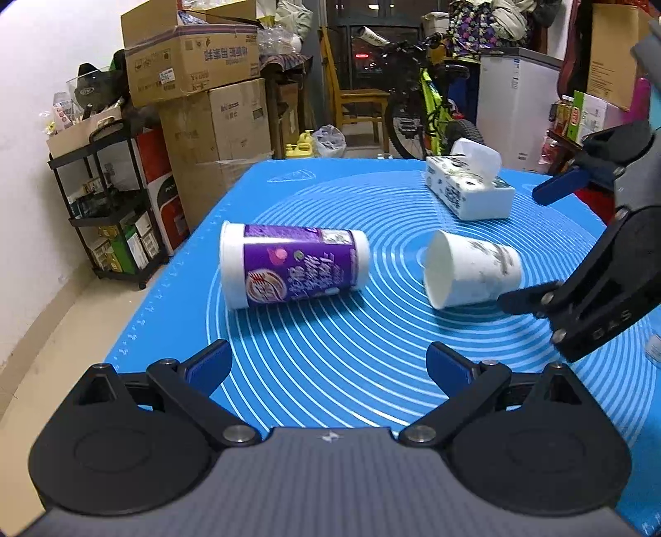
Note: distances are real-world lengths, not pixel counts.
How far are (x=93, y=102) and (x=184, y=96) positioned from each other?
361mm

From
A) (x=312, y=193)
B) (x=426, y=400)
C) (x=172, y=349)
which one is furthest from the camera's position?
(x=312, y=193)

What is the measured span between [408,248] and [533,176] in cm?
44.4

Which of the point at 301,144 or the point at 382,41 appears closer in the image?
the point at 382,41

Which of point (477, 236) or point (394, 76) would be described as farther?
point (394, 76)

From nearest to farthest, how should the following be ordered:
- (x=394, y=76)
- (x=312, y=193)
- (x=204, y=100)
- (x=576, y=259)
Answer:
(x=576, y=259), (x=312, y=193), (x=204, y=100), (x=394, y=76)

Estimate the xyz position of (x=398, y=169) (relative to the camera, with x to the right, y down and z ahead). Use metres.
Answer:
(0.126, -0.186, 0.548)

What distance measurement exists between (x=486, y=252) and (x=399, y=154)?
1928 mm

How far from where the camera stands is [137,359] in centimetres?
23.3

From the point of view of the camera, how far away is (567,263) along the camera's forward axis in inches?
12.27

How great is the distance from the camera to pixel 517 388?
0.08 m

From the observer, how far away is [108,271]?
1.00 meters

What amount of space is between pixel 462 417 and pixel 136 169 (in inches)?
45.85

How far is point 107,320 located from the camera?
88.4 cm

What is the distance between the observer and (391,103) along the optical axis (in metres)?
1.61

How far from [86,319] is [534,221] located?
136.3 centimetres

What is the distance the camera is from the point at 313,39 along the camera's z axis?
1633mm

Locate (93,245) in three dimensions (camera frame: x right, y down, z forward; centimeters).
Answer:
(-96.7, -9.5, 98.0)

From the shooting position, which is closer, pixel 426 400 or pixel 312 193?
pixel 426 400

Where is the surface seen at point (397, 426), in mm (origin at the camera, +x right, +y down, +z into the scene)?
(45, 107, 187)

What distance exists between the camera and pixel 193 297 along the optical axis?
11.74 inches

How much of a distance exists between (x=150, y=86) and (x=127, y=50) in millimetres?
184

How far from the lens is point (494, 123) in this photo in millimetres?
1450
